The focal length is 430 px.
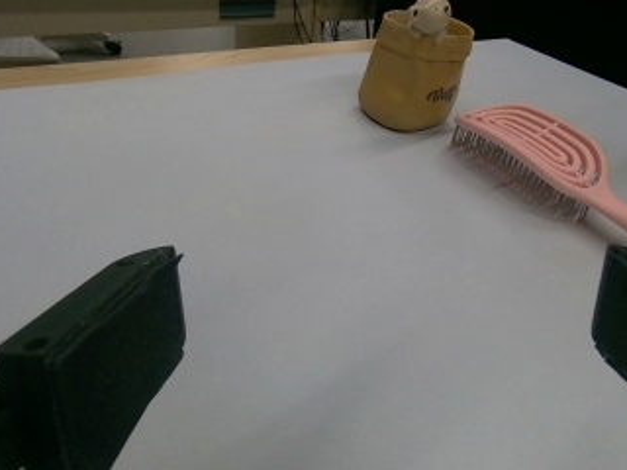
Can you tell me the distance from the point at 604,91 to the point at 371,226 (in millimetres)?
453

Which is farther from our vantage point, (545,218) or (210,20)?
(210,20)

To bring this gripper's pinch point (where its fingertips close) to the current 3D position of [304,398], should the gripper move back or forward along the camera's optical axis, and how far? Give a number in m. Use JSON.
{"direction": "forward", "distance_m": 0.052}

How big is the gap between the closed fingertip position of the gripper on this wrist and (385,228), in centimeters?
14.0

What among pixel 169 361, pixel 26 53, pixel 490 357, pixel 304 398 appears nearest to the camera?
pixel 169 361

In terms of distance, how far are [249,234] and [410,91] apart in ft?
0.591

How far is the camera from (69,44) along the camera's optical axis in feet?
6.199

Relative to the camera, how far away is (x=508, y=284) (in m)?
0.224

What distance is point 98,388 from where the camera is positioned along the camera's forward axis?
63 mm

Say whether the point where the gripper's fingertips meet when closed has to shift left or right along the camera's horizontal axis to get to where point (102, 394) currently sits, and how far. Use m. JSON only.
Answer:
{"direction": "left", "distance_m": 0.048}

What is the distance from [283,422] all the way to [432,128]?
0.940 ft

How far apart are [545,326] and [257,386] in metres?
0.143

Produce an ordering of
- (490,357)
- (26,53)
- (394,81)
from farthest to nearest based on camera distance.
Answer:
1. (26,53)
2. (394,81)
3. (490,357)

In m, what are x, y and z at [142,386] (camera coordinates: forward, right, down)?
(0.074, -0.029, 0.026)

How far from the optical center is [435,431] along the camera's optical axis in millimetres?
158

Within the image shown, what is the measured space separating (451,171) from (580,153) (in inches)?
3.50

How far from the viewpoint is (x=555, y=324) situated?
0.206 m

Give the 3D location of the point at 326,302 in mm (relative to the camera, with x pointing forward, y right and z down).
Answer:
(203, 6, 32)

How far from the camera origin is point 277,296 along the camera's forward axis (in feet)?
0.662

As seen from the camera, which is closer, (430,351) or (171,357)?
(171,357)

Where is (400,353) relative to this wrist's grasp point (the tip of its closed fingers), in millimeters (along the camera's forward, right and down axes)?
(71, 21, 44)

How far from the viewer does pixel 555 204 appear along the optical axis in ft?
0.934

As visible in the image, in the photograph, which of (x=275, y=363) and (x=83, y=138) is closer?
(x=275, y=363)

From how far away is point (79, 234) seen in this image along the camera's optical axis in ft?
0.725

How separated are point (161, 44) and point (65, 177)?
2.083 meters

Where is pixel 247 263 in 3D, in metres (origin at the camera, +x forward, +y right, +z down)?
(0.217, -0.033, 0.014)

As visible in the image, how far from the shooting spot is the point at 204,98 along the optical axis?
35.6cm
